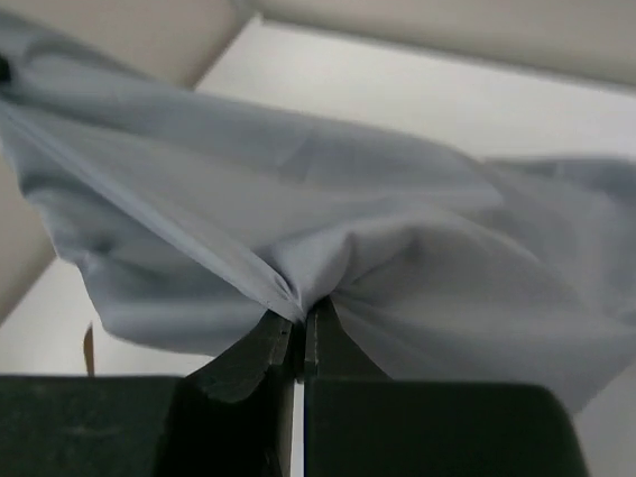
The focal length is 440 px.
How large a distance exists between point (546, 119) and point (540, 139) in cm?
2.7

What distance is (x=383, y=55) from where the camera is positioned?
23.78 inches

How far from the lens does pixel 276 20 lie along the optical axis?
756mm

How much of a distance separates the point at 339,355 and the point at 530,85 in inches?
19.71

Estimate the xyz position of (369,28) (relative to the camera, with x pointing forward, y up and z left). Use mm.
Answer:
(626, 299, -74)

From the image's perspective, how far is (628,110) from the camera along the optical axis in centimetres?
42.8

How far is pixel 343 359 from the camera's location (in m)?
0.086

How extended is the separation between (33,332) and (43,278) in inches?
3.51

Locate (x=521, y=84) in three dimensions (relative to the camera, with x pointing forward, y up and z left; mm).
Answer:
(493, 174, -230)

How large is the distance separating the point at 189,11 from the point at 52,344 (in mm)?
550

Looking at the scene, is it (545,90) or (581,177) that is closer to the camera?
(581,177)

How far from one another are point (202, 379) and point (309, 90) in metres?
0.606

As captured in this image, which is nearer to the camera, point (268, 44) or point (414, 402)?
point (414, 402)

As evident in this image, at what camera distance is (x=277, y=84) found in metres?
0.667

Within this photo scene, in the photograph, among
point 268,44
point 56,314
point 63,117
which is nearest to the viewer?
point 63,117

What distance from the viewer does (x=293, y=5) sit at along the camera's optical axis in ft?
2.279

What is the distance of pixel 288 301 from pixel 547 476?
3.91 inches

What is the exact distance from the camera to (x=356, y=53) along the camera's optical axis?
0.630m

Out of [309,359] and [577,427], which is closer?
[309,359]

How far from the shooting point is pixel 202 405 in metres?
0.042

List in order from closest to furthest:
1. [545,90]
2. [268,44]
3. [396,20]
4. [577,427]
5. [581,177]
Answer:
1. [577,427]
2. [581,177]
3. [545,90]
4. [396,20]
5. [268,44]

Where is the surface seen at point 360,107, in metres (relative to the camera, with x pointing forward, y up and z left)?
(0.575, 0.171, -0.056)

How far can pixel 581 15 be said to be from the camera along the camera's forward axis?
41.2cm
